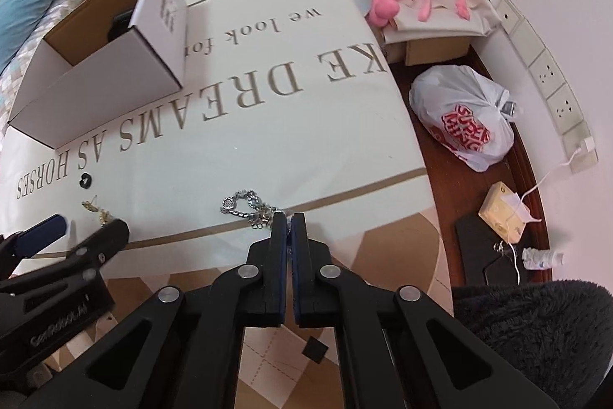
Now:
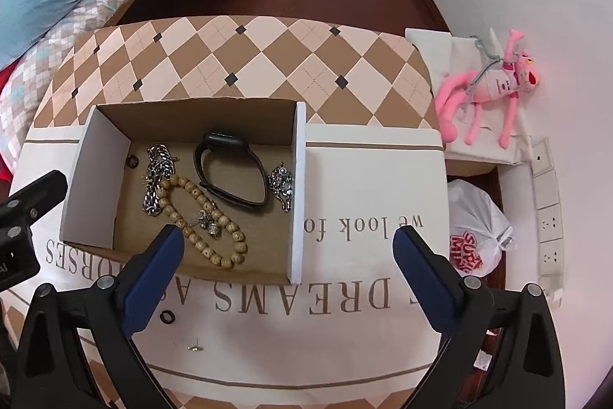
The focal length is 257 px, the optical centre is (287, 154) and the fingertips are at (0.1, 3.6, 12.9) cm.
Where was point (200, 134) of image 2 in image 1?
[110, 24]
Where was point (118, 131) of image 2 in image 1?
[61, 58]
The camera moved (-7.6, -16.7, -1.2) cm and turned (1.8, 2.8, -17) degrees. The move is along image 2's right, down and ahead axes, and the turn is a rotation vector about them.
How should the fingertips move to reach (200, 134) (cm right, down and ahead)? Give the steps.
In image 1: (110, 24)
Lens distortion: too large to triangulate
Depth by eye ~ 21.9 cm
Right of the camera ~ -7.7 cm
Down from the camera ~ -1.8 cm
From the fingertips = (right, down, depth) - fingertips = (-7.7, -1.8, 21.9) - (0.1, 3.6, 12.9) = (-7.8, -5.4, 9.0) cm
If I closed now, would that point be between the fingertips? no
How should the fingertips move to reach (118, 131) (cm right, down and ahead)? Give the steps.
In image 1: (61, 58)
Lens distortion: too large to triangulate
Depth by eye ~ 21.0 cm
Right of the camera ~ -16.4 cm
Down from the camera ~ -2.3 cm
From the fingertips = (right, down, depth) - fingertips = (-16.4, -2.3, 21.0) - (0.1, 3.6, 12.9) = (-16.5, -5.9, 8.1) cm
If I closed now, would that point be between the fingertips? no
